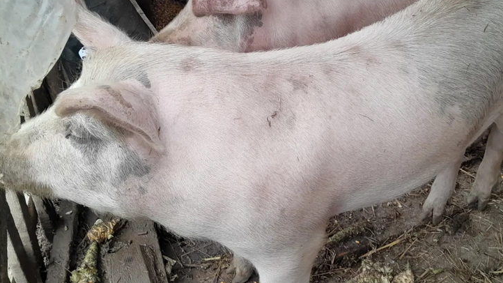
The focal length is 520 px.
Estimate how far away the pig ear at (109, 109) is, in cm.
72.7
